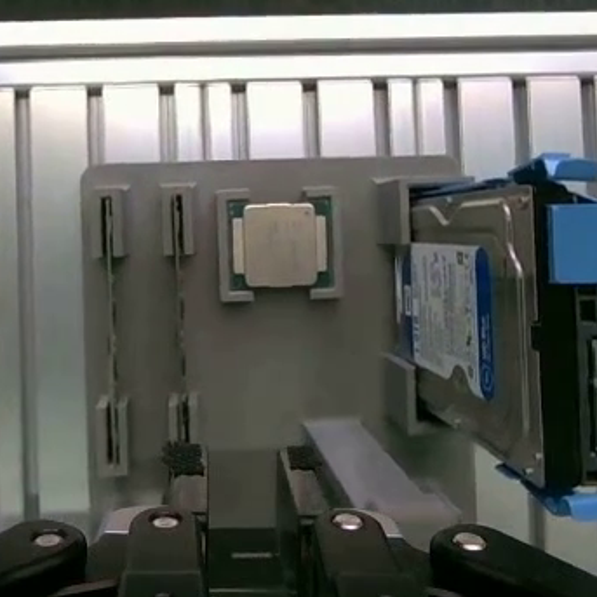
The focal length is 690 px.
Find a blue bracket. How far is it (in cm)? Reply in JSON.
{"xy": [596, 505], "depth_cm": 21.4}
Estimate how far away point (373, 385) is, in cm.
37.1
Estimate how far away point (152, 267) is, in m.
0.368
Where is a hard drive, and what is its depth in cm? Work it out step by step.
Pixel: (498, 331)
Endpoints: (492, 185), (503, 464)
Span in the image = sqrt((503 - 492)**2 + (464 - 185)**2) = 279 px
Physical span ~ 10.2 cm
Depth = focal length * physical span / span in the image = 690 * 10.2 / 279 = 25.2 cm
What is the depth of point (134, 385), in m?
0.365
